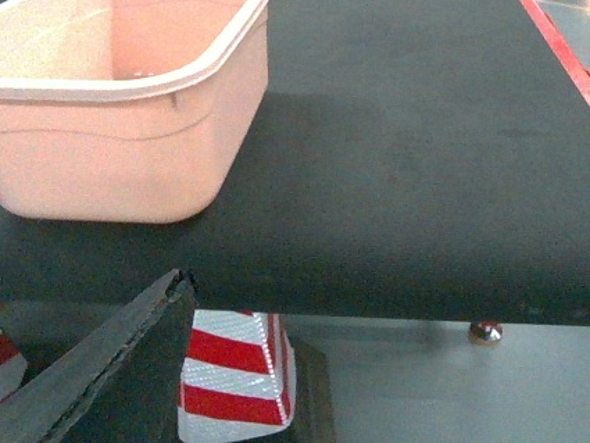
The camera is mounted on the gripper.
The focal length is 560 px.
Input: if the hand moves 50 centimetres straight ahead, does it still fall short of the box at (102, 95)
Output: no
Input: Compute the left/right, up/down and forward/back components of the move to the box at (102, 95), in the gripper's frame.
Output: 19.0 centimetres to the left / 7.8 centimetres down / 26.3 centimetres forward
